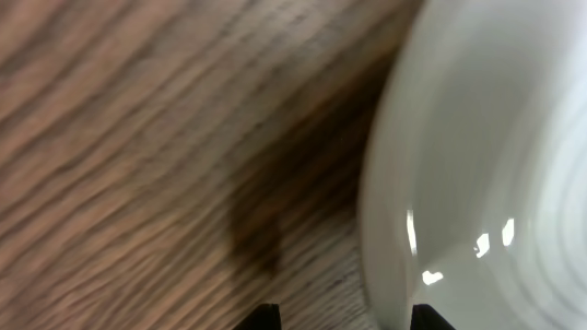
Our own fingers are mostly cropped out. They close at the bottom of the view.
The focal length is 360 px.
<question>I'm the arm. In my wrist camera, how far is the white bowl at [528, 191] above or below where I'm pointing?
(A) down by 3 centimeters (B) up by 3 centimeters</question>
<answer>B</answer>
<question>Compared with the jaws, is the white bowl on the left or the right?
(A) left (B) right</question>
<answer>B</answer>
